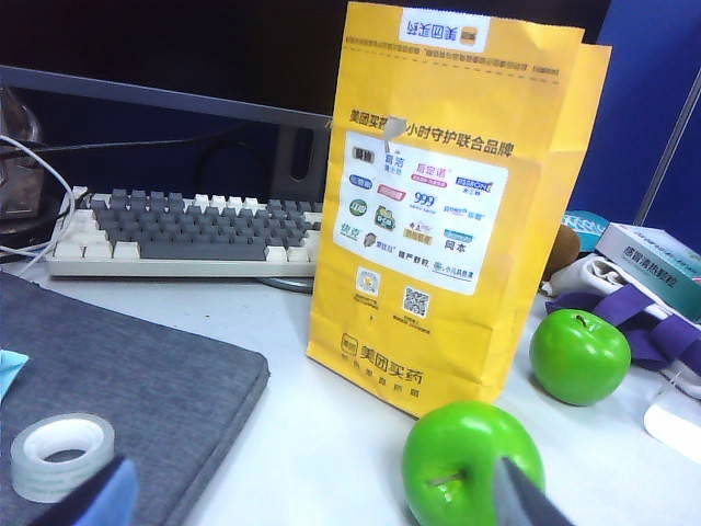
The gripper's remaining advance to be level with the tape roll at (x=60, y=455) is 115 millimeters.
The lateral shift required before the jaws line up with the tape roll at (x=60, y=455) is 150 millimeters left.
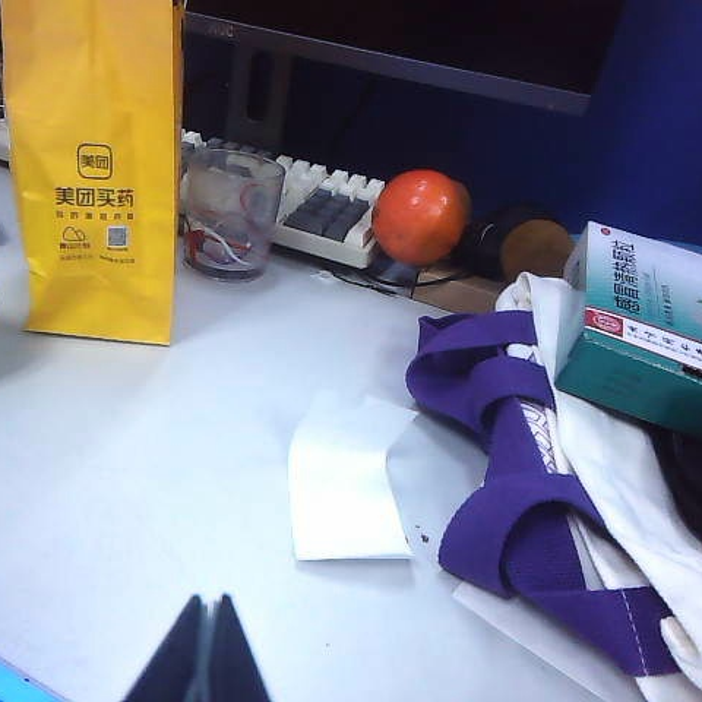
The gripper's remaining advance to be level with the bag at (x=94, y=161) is 317 millimeters.
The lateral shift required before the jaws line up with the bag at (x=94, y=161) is 99 millimeters left.
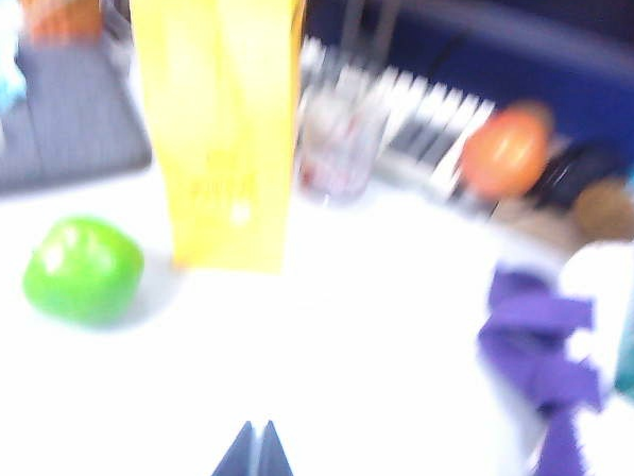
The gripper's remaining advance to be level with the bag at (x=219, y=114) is 232 millimeters.
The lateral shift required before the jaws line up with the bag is 48 millimeters left.
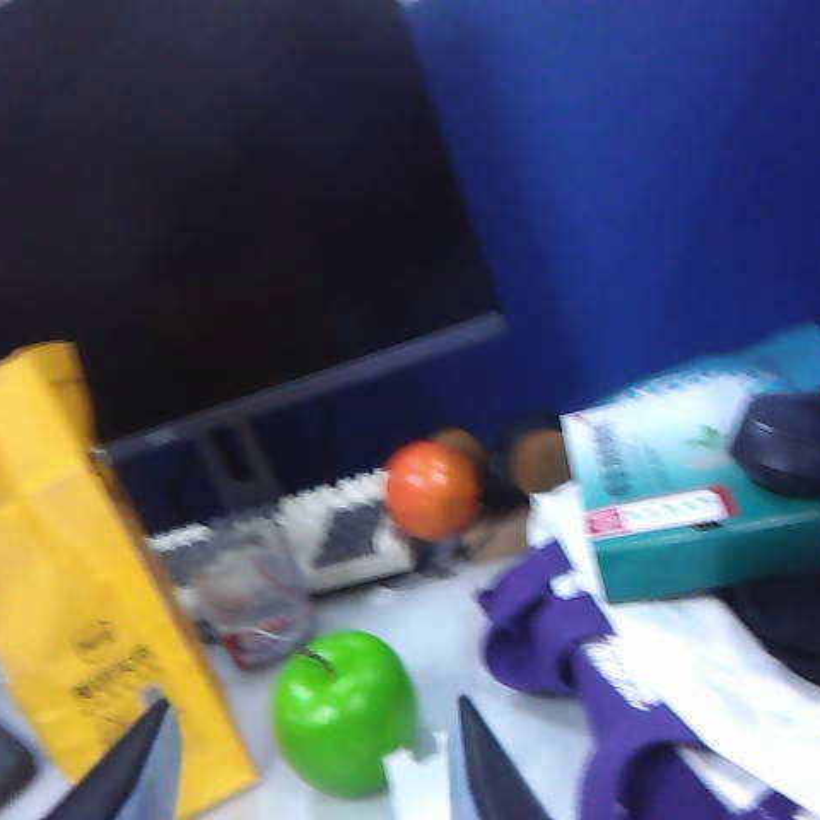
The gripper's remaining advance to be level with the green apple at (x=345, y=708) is 198 millimeters.
